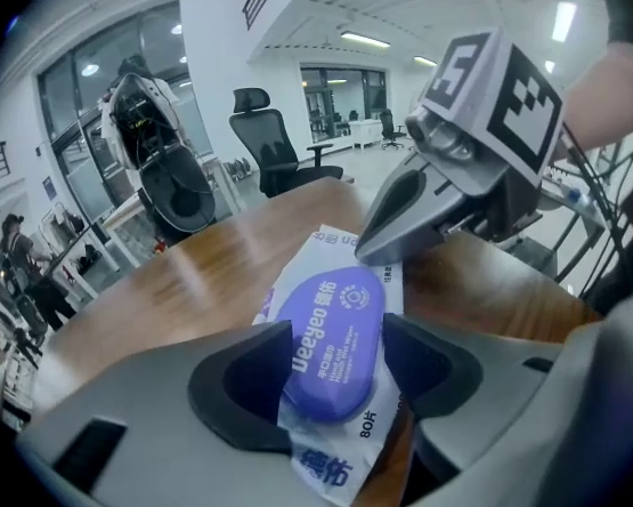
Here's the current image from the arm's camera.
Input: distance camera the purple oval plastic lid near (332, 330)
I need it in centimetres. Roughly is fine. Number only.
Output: 10
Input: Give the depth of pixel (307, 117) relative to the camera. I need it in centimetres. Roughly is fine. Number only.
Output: 337
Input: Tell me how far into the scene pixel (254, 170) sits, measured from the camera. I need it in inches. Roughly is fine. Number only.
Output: 129
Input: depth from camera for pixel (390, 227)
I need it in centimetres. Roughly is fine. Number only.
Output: 13
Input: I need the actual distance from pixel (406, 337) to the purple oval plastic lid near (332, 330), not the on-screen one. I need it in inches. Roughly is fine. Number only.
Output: 2
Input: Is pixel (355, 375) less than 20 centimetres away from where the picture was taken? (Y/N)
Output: Y
